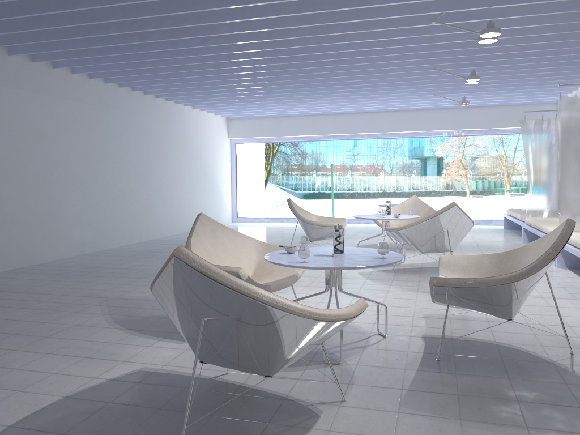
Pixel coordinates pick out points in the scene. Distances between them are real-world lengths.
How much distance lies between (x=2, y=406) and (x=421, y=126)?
31.9 ft

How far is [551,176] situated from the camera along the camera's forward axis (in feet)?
24.5

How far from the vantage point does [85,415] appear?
6.99ft

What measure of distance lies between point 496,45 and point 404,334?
3924mm

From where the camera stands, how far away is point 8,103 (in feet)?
18.9

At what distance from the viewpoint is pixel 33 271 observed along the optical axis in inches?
223

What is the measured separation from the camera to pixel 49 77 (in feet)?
20.9

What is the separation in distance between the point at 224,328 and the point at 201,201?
881 cm

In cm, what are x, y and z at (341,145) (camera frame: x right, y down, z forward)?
(132, -185, 1290)

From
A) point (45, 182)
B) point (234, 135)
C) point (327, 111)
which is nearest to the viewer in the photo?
point (45, 182)

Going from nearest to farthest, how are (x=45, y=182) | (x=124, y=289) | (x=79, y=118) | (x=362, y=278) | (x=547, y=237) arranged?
(x=547, y=237), (x=124, y=289), (x=362, y=278), (x=45, y=182), (x=79, y=118)

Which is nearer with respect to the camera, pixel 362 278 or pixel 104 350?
pixel 104 350

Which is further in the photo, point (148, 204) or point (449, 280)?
point (148, 204)

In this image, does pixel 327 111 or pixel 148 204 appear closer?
pixel 148 204

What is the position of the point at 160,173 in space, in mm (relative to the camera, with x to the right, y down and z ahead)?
(-2305, -792, 8947)

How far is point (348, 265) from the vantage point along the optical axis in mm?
2650

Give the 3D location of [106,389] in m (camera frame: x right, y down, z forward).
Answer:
(-0.88, 0.82, 2.40)

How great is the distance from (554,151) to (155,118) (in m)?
6.44

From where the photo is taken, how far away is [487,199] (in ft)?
39.4

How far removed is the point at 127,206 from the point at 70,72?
86.7 inches

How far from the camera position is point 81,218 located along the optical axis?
6.95 m

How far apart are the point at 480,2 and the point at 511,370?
10.6ft

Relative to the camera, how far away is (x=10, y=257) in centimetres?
579
